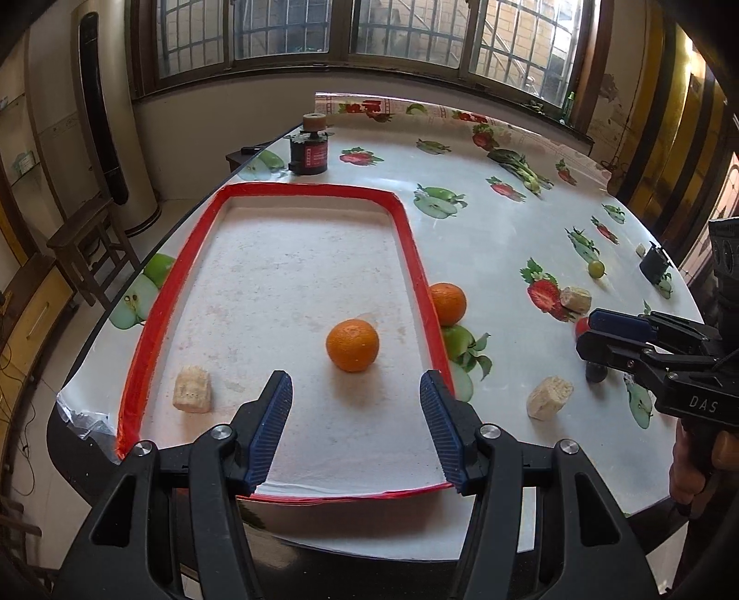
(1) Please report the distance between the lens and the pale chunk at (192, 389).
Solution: 148 millimeters.
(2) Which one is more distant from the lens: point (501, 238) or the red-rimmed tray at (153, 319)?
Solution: Point (501, 238).
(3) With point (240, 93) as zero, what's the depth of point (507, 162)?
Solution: -626 millimeters.
